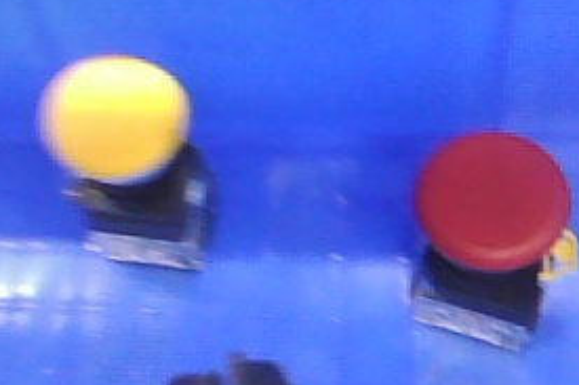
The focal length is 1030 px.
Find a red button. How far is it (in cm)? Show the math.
Position in the image: (491, 198)
Edges: (415, 201), (569, 201)
Size in the image = 569 − 415 = 154 px
Real size ≈ 3.8 cm
Distance = focal length × real size ÷ size in the image = 1030 × 3.8 ÷ 154 = 25.4 cm
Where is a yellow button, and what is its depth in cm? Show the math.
Position in the image: (112, 112)
Edges: (113, 55), (113, 181)
Size in the image = 181 − 55 = 126 px
Real size ≈ 3.7 cm
Distance = focal length × real size ÷ size in the image = 1030 × 3.7 ÷ 126 = 30.2 cm
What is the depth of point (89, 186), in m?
0.319
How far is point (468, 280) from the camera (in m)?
0.295
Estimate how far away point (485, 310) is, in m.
0.301
